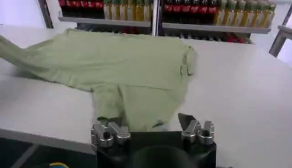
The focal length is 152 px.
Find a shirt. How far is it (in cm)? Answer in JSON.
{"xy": [122, 64], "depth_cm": 43.6}
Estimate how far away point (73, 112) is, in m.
0.268
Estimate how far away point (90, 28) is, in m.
1.628
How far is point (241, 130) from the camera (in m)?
0.246
